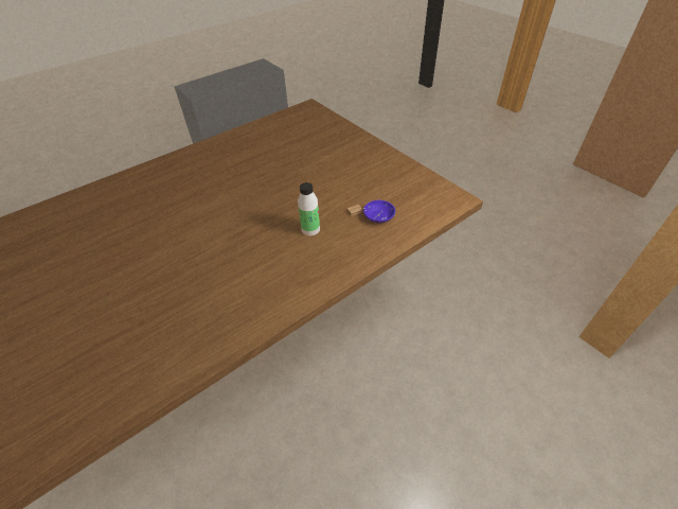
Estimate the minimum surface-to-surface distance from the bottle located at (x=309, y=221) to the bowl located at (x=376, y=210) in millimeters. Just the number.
116
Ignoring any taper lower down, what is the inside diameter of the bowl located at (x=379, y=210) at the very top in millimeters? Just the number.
75
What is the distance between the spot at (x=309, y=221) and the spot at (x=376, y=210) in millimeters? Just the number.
193
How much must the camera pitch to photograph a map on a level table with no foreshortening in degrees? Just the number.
43
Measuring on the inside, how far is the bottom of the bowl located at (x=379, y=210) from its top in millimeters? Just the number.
20
